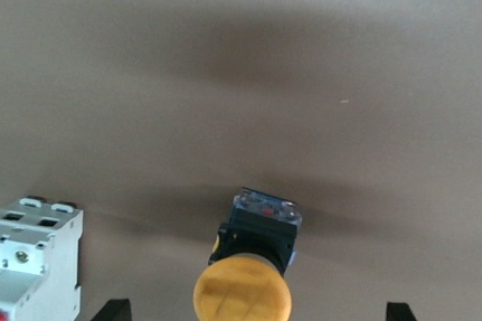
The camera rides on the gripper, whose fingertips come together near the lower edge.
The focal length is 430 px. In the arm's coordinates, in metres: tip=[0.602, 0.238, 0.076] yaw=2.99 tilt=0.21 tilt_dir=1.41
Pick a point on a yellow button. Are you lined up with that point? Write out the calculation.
Yellow button: at (244, 302)
Going straight down, the gripper lands at: (263, 309)
Offset right in the image ≈ -0.008 m
Offset up in the image ≈ 0.003 m
Image right, in the arm's axes = (cos(yaw), sin(yaw)) = (cos(2.99), sin(2.99)) = (-0.989, 0.151)
Image up, in the arm's axes = (-sin(yaw), cos(yaw)) = (-0.151, -0.989)
Move = offset right × image right + offset up × image up = -0.008 × (-0.989, 0.151) + 0.003 × (-0.151, -0.989) = (0.007, -0.004) m
New position = tip + move = (0.602, 0.238) + (0.007, -0.004) = (0.609, 0.234) m
Distance to move = √(0.007² + (-0.004)²) = 0.008 m
Lined up (within 0.02 m)? 0.008 < 0.02, so yes
